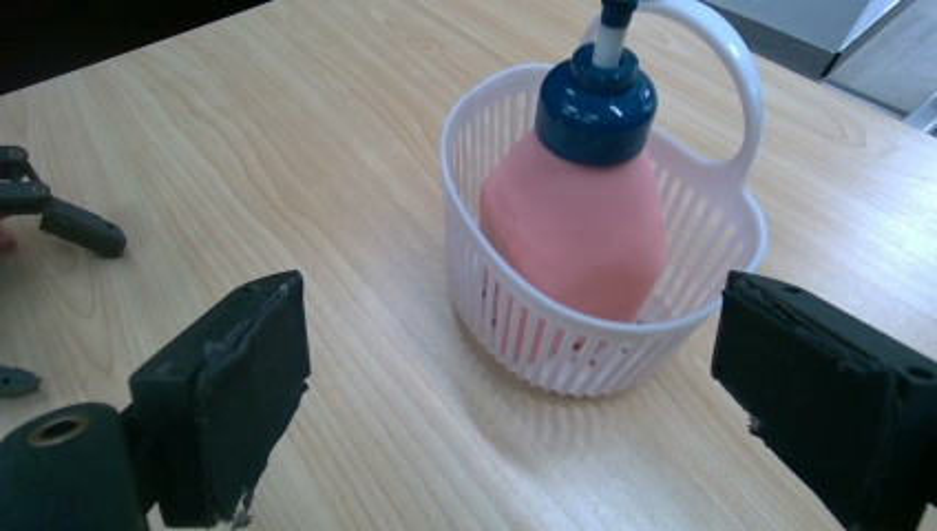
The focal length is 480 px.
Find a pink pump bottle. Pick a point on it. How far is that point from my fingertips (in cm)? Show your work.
Where the fingertips would meet: pixel (505, 293), depth: about 11.2 cm
Pink pump bottle: pixel (573, 226), depth: about 16.6 cm
Forward = object depth - fingertip depth = 16.6 - 11.2 = 5.4 cm
Right of the fingertips: about 2.8 cm
Down from the fingertips: about -2.0 cm
Distance = sqrt(forward^2 + right^2 + down^2) = sqrt(5.4^2 + 2.8^2 + (-2.0)^2) = 6.4 cm
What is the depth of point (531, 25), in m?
0.43
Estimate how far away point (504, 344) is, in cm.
20.9
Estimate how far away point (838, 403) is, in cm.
6.7
